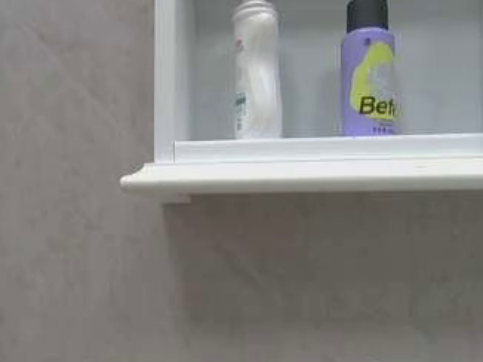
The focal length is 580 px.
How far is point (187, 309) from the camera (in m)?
0.57
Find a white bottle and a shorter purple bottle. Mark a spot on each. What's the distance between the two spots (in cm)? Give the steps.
White bottle: pixel (258, 114), depth: about 48.5 cm
Shorter purple bottle: pixel (368, 57), depth: about 47.0 cm
Difference in the image plane: about 9.8 cm
Depth difference = 48.5 - 47.0 = 1.5 cm
Distance = sqrt(difference in the image plane^2 + depth difference^2) = sqrt(9.8^2 + 1.5^2) = 9.9 cm
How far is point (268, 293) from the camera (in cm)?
55.6
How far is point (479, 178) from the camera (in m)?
0.42
